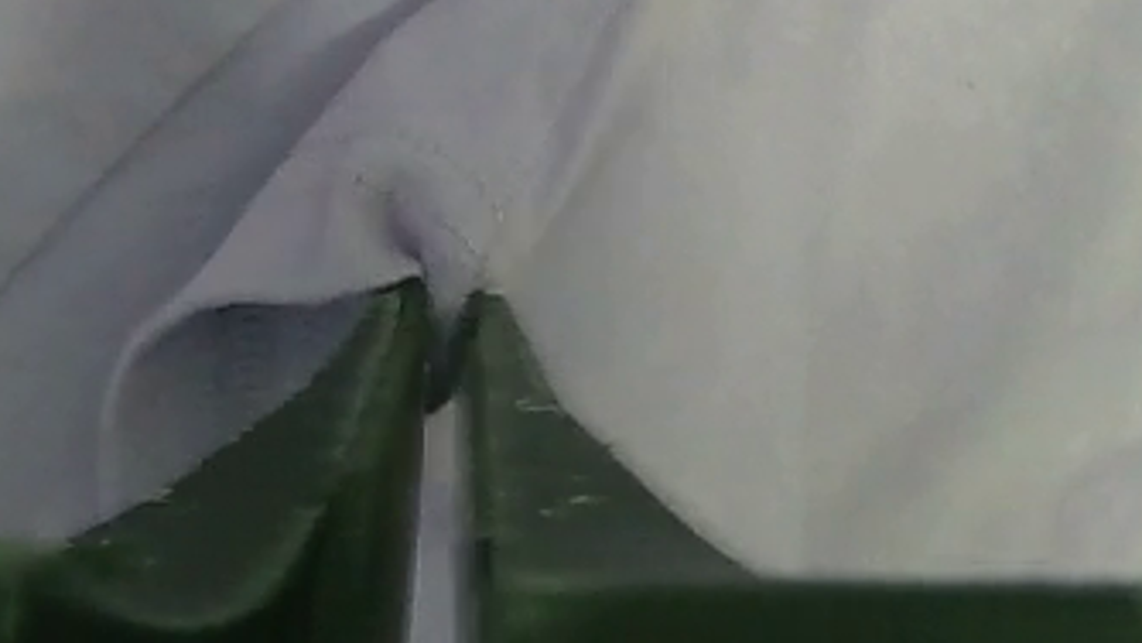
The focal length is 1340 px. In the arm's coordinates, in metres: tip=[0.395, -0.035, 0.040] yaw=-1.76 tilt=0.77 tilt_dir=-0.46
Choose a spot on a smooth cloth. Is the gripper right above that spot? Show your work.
Smooth cloth: pixel (993, 87)
Going straight down, the gripper lands at: (415, 284)
Gap right in the picture ≈ 0.088 m
Gap up in the picture ≈ 0.022 m
Picture right, in the arm's axes = (cos(yaw), sin(yaw)) = (cos(-1.76), sin(-1.76)) = (-0.188, -0.982)
Picture up, in the arm's axes = (-sin(yaw), cos(yaw)) = (0.982, -0.188)
Move = gap right * picture right + gap up * picture up = 0.088 * (-0.188, -0.982) + 0.022 * (0.982, -0.188) = (0.005, -0.091) m
Target = tip + move = (0.395, -0.035) + (0.005, -0.091) = (0.400, -0.126) m
Distance to move = sqrt(0.005^2 + (-0.091)^2) = 0.091 m
Lined up (within 0.02 m)? 0.091 >= 0.02, so no
